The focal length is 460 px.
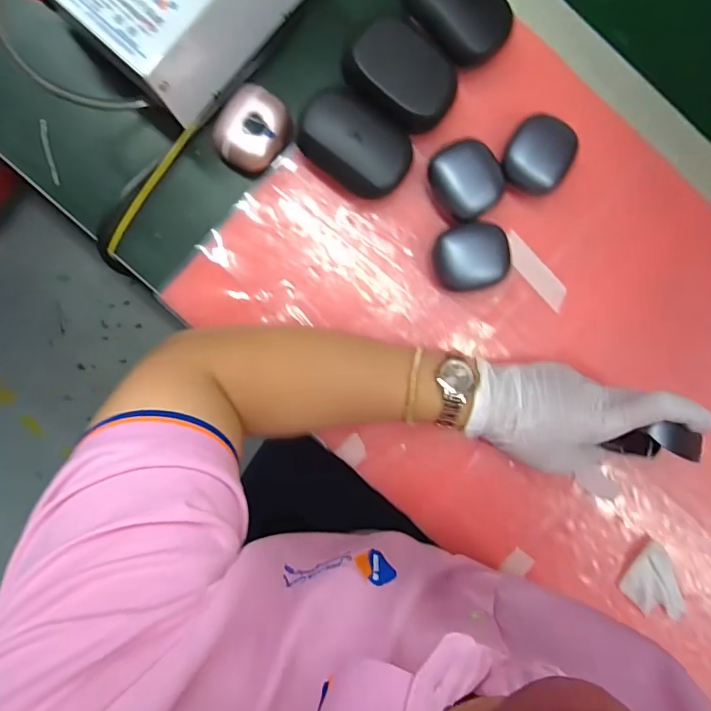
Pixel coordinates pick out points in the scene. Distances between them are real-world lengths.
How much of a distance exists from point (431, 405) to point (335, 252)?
0.14m

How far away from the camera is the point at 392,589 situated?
0.890 feet

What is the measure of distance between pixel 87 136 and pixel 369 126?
0.723ft

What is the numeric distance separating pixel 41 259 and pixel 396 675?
1111 mm

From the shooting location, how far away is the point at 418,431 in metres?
0.37

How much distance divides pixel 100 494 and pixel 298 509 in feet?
1.13

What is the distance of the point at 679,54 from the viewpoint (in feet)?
2.05

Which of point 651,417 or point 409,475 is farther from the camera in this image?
point 409,475

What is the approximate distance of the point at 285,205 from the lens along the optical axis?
0.35 meters

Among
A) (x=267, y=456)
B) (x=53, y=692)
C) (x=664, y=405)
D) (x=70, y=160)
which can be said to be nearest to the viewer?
(x=53, y=692)

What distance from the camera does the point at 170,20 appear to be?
0.835 ft

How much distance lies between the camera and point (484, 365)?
0.33 metres

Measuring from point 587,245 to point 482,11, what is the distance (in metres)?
0.19

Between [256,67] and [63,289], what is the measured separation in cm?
86.9

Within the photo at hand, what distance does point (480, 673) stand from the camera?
0.21m

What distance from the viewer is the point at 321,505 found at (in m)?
0.53

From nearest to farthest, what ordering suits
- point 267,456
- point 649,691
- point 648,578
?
point 649,691 < point 648,578 < point 267,456

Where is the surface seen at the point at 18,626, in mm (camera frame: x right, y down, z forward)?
(-121, 97, 169)

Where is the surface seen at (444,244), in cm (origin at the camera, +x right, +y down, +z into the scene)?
(6.7, -8.5, 34.5)

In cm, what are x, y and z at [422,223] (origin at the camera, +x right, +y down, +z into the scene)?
(5.3, -10.6, 36.3)

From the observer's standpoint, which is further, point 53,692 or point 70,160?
point 70,160

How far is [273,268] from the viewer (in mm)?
356
